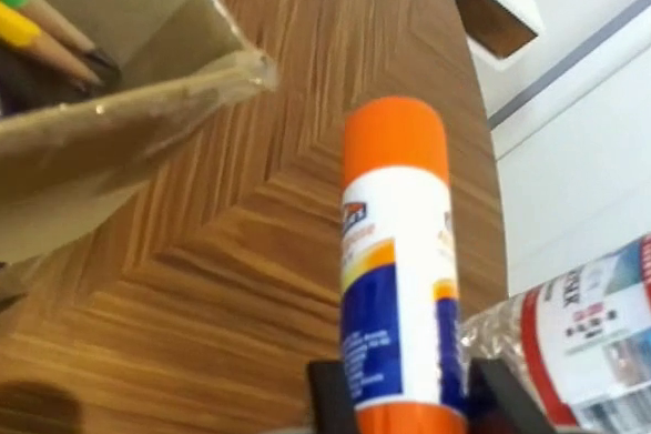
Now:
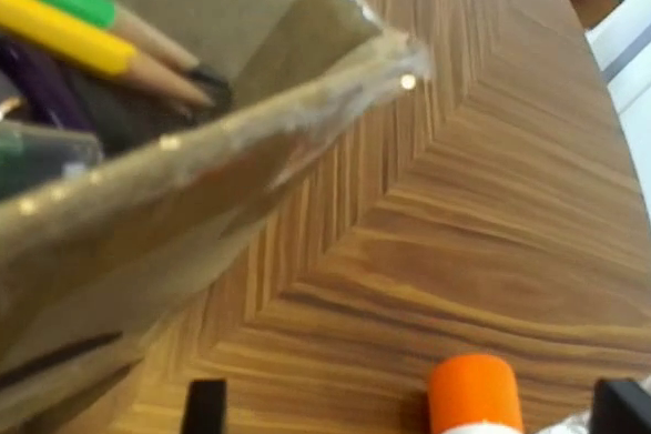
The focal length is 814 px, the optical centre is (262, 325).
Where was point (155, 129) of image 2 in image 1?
[53, 97]
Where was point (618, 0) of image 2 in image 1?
[532, 34]
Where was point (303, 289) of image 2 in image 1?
[178, 255]
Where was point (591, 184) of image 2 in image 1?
[456, 199]
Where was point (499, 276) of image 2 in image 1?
hidden
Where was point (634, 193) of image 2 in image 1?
[494, 212]
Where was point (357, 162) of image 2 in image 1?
[244, 150]
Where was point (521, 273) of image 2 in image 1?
hidden
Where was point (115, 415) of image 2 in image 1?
out of view
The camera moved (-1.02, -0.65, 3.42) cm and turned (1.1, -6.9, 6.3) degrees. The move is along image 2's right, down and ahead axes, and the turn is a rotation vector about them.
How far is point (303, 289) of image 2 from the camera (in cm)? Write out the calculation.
In image 1: (178, 255)
Lens distortion: small
With the camera's turn undone = (178, 255) rotated by (-1.1, 6.9, -6.3) degrees = (270, 275)
Disparity in x = 270 - 303 = -33 px
Pixels from centre = 270 - 262 = 8 px
Depth = (focal length * move right - pixels from centre * move ahead) / disparity = (814 * (-1.02) - 8 * 3.42) / (-33) = (-830.28 - 27.36) / (-33) = -857.64 / (-33) = 26.0 cm
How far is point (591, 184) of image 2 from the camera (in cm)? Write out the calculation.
In image 1: (456, 199)
Lens distortion: small
With the camera's turn undone = (456, 199) rotated by (-1.1, 6.9, -6.3) degrees = (547, 184)
Disparity in x = 547 - 591 = -44 px
Pixels from centre = 547 - 262 = 285 px
Depth = (focal length * move right - pixels from centre * move ahead) / disparity = (814 * (-1.02) - 285 * 3.42) / (-44) = (-830.28 - 974.7) / (-44) = -1804.98 / (-44) = 41.0 cm
